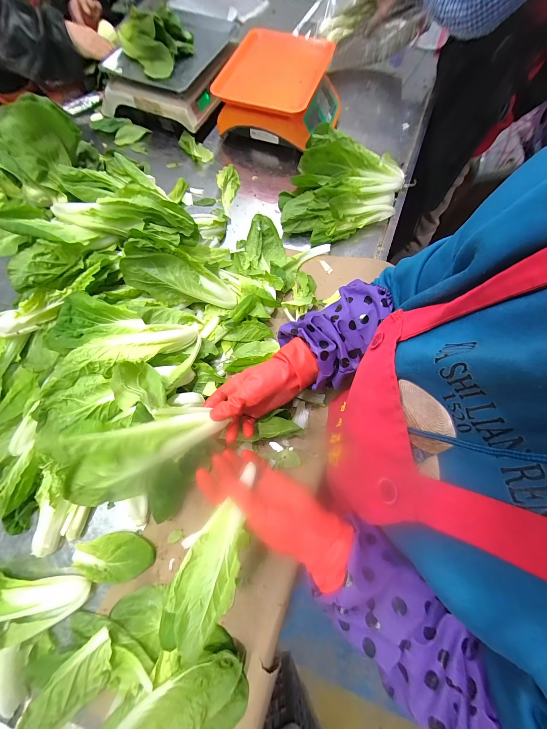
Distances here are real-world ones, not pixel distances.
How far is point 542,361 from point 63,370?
1.572ft

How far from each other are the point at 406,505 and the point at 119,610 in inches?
18.02

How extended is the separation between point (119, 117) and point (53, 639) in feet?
3.651

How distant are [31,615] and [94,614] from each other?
77mm

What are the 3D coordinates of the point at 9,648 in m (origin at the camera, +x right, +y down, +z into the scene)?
(-0.348, 0.375, 0.335)

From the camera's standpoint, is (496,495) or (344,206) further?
(344,206)

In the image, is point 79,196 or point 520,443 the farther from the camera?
point 79,196

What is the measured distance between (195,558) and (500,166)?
61.60 inches

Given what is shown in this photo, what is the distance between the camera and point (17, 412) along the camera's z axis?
418 millimetres

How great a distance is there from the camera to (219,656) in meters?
0.330

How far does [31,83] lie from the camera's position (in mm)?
656

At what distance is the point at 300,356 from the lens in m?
0.332

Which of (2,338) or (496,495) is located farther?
(2,338)

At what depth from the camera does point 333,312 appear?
34.3 centimetres

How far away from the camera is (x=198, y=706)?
0.314m

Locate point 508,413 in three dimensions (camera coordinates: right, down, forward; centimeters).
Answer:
(13.8, 2.9, 14.9)

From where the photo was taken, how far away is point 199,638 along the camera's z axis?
0.226 metres

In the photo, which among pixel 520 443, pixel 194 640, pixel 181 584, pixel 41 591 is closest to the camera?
pixel 520 443

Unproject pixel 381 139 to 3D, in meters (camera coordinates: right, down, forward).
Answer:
(0.368, -0.764, 0.861)

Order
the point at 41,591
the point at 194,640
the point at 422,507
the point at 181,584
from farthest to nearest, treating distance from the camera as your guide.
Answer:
the point at 41,591
the point at 181,584
the point at 194,640
the point at 422,507

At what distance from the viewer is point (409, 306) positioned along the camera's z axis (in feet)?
0.792

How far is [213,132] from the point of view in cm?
66.6

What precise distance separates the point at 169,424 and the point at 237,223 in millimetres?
523
